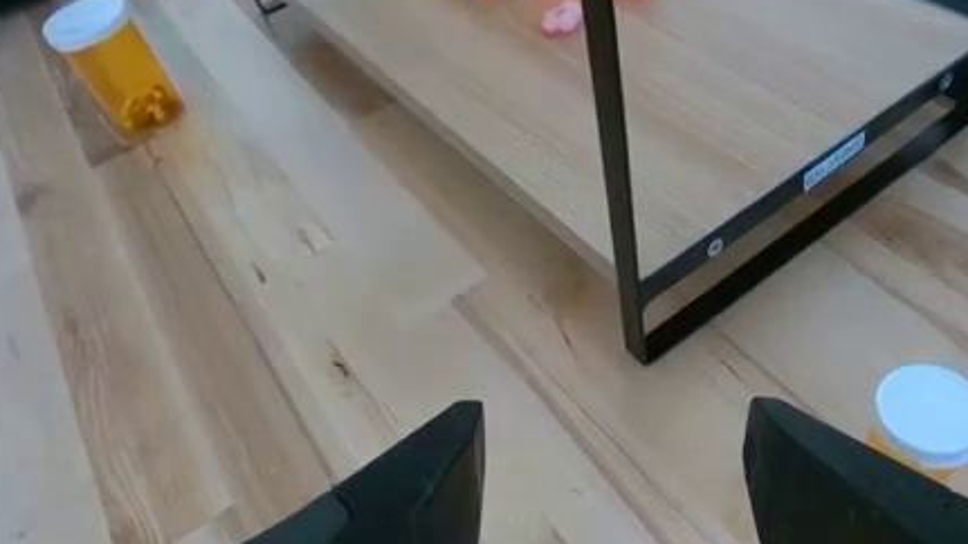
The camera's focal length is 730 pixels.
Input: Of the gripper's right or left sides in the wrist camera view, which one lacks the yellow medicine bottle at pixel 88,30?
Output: Right.
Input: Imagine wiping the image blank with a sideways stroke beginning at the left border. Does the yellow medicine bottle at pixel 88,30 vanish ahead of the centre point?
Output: Yes.
